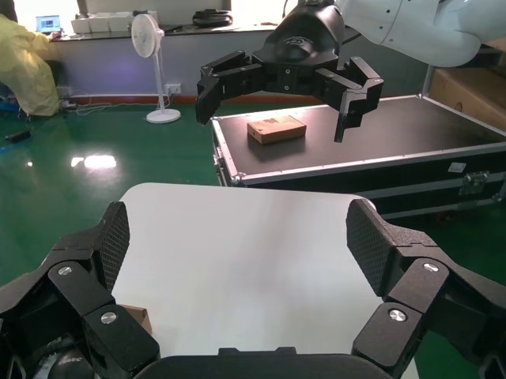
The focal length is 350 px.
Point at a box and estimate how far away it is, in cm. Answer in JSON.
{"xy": [273, 129], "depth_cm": 168.4}
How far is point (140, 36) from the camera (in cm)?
297.9
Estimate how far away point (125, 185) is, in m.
2.45
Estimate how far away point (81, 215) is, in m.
2.15
